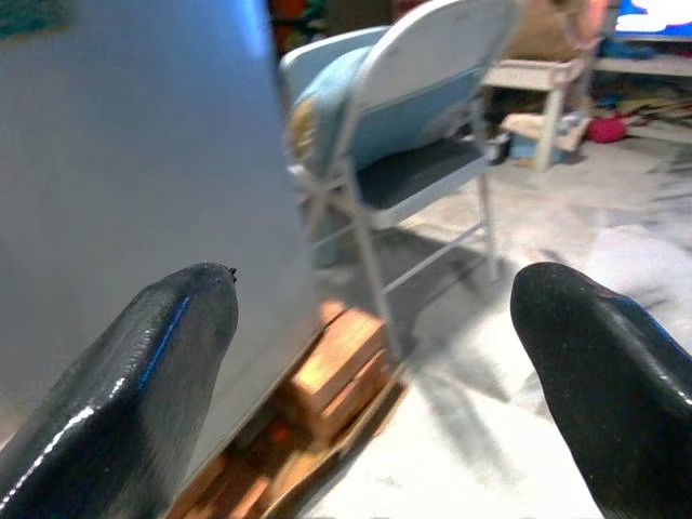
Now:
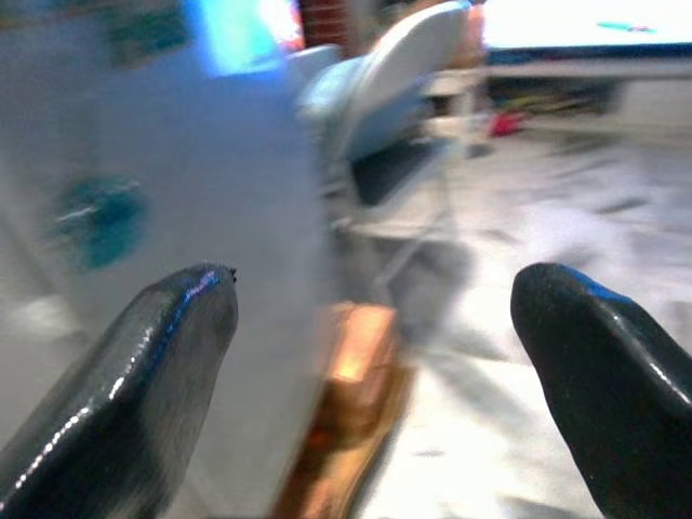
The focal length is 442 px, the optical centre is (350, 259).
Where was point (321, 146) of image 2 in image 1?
[320, 138]
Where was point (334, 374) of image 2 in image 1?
[296, 377]
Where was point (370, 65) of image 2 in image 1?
[374, 55]
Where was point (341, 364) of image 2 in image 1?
[307, 368]
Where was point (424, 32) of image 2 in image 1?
[446, 21]
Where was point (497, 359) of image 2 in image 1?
[498, 398]
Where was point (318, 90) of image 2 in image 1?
[322, 78]
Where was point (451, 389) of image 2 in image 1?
[434, 419]
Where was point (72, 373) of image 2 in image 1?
on the gripper
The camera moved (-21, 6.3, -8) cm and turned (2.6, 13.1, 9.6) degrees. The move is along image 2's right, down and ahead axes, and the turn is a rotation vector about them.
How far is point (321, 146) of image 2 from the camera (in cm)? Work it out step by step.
Match in image 1: (320, 138)
Lens distortion: small
Corrected for the turn = (320, 138) rotated by (-2.6, -13.1, -9.6) degrees = (197, 170)
Parallax in x = 197 - 321 = -124 px
Pixels from centre = 197 - 350 = -153 px
Depth = (focal length * move right - pixels from centre * move ahead) / parallax = (442 * (-21) - (-153) * (-8)) / (-124) = (-9282 - 1224) / (-124) = -10506 / (-124) = 84.7 cm
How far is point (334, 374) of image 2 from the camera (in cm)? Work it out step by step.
Match in image 1: (296, 377)
Lens distortion: small
Corrected for the turn = (296, 377) rotated by (-2.6, -13.1, -9.6) degrees = (212, 422)
Parallax in x = 212 - 334 = -122 px
Pixels from centre = 212 - 350 = -138 px
Depth = (focal length * move right - pixels from centre * move ahead) / parallax = (442 * (-21) - (-138) * (-8)) / (-122) = (-9282 - 1104) / (-122) = -10386 / (-122) = 85.1 cm
